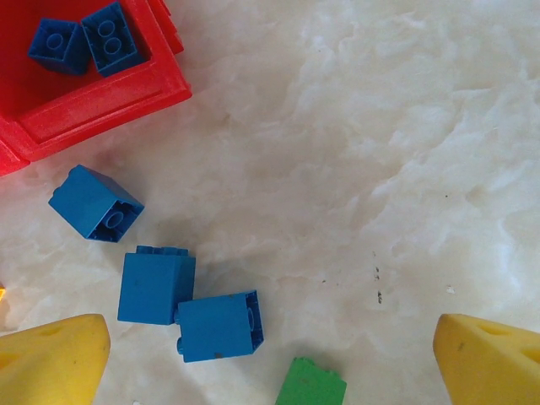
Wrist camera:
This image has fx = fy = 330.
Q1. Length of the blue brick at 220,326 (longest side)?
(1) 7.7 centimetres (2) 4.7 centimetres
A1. (2)

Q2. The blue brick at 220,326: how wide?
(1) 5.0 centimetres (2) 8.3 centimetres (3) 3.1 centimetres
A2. (3)

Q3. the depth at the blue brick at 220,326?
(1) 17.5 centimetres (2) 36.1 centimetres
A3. (1)

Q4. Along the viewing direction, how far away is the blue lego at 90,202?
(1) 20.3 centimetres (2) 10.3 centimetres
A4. (1)

